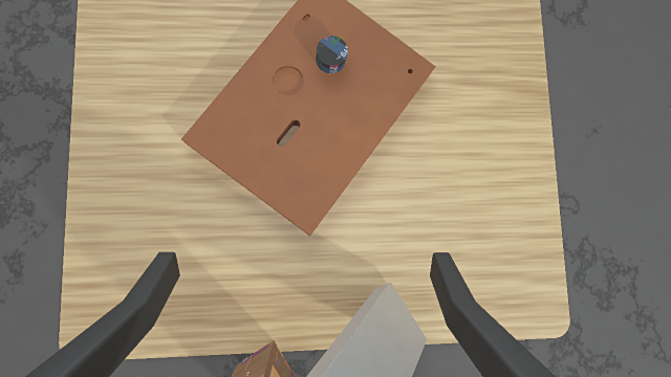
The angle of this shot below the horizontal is 81 degrees.
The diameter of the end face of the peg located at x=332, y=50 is 2.5 centimetres.
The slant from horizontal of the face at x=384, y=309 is 55 degrees.
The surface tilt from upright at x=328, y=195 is 90 degrees.
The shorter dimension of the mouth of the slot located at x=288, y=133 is 0.8 centimetres.
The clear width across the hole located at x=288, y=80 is 2.6 centimetres.
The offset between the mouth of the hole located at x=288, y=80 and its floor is 0.3 centimetres.
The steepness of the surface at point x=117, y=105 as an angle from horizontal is 0 degrees.
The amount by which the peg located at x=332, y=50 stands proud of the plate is 1.6 centimetres.
